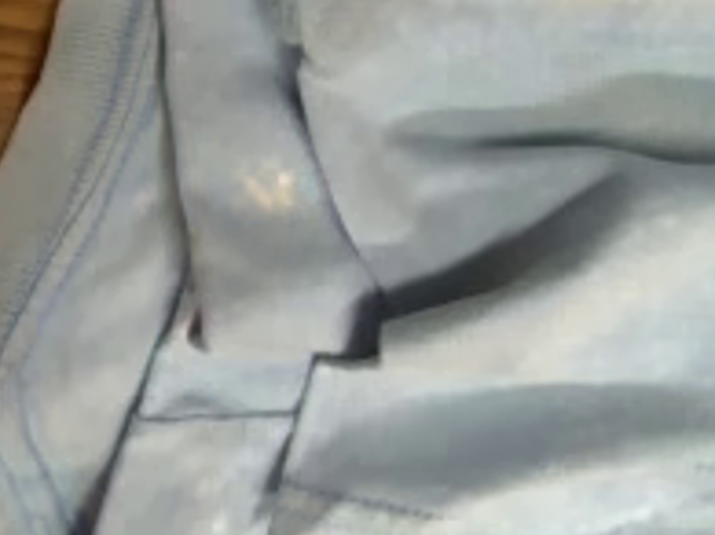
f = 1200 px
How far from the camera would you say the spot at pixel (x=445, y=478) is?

0.279 m

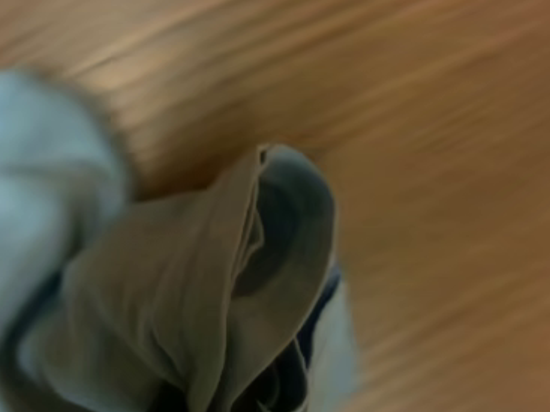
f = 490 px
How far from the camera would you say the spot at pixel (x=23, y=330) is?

0.194 m

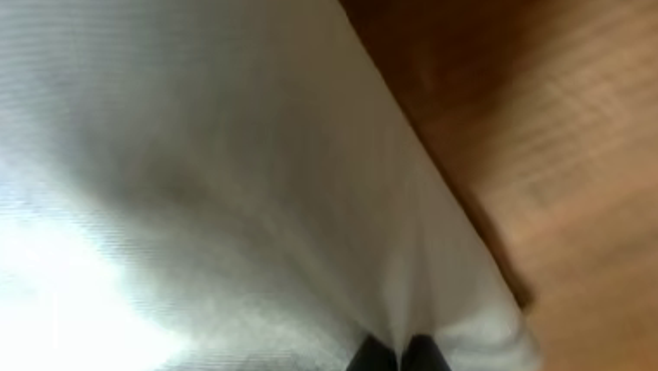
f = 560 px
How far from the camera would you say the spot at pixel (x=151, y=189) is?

0.090 m

